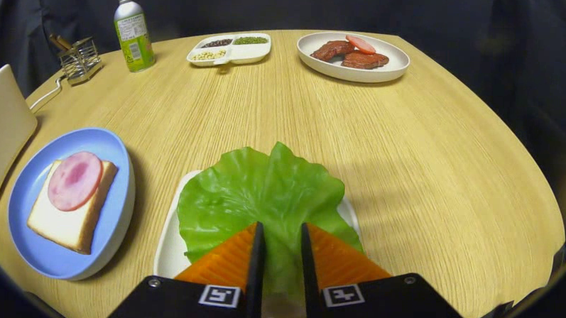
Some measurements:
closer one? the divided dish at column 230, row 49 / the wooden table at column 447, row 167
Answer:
The wooden table sits closer.
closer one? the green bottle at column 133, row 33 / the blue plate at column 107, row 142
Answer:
The blue plate sits closer.
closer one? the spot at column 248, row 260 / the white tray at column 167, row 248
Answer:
The spot at column 248, row 260 sits closer.
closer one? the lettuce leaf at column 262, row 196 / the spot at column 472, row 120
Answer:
The lettuce leaf at column 262, row 196 sits closer.
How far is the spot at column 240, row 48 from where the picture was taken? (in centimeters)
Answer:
Roughly 40.4 cm from the viewpoint.
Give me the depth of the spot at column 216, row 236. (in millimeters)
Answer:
The depth is 141 mm.
